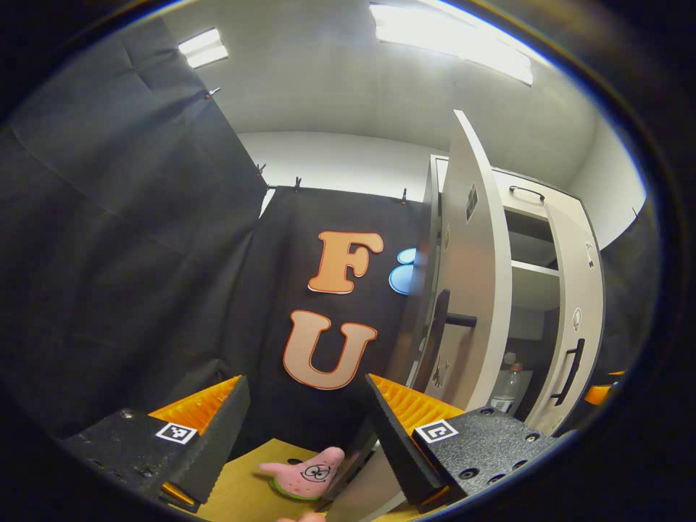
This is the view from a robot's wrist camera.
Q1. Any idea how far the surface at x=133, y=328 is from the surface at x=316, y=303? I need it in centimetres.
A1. It comes to 67.3 centimetres.

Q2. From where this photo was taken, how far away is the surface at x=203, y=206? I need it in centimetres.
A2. Looks like 65.5 centimetres.

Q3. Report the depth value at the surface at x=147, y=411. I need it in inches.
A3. About 13.6 inches.

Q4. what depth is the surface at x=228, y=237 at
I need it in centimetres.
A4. The depth is 82.1 centimetres.

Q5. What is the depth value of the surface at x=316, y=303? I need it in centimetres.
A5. It's 91.0 centimetres away.

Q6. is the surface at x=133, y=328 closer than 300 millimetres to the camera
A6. no

